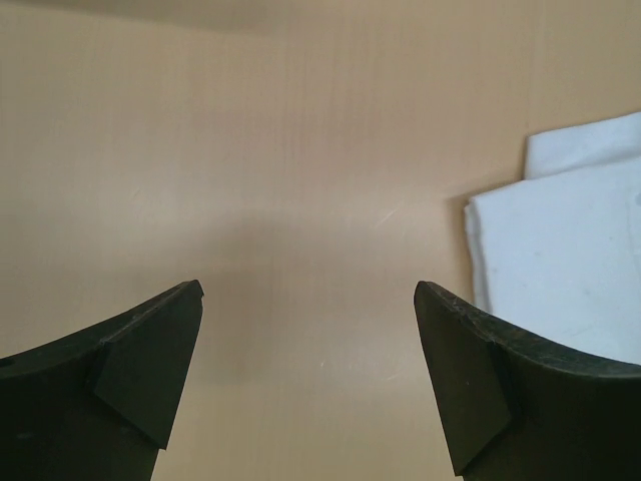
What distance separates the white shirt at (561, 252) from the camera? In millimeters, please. 294 millimeters
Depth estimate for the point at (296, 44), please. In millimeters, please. 263 millimeters
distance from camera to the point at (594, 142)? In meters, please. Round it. 0.30 meters
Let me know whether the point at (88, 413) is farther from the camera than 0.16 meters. no
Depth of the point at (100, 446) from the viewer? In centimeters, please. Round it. 8 centimeters
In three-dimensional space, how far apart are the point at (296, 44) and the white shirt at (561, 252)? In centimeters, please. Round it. 24 centimeters
